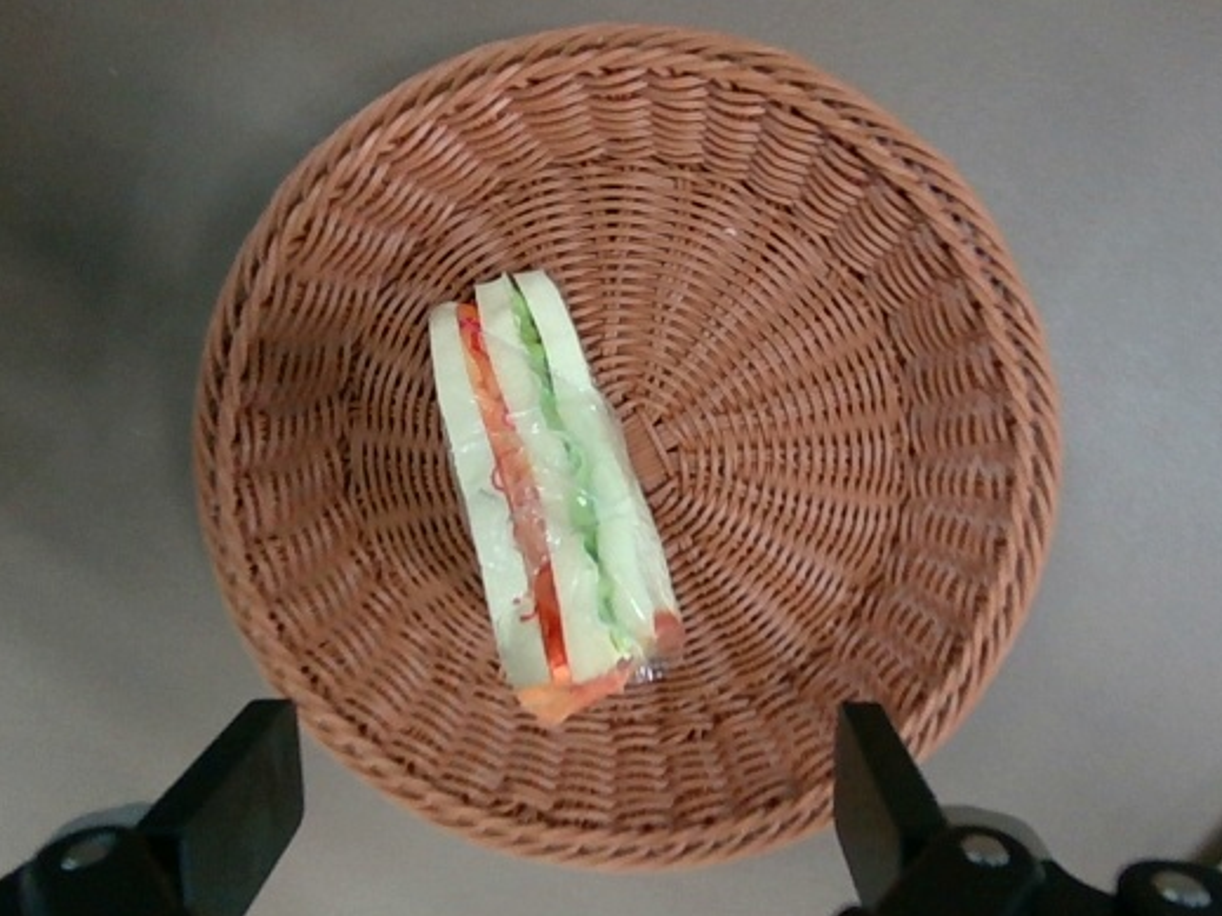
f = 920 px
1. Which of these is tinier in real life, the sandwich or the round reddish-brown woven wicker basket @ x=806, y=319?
The sandwich
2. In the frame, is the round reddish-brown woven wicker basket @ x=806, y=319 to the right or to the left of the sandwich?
Right
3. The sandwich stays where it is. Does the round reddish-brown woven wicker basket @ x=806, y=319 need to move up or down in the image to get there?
Down
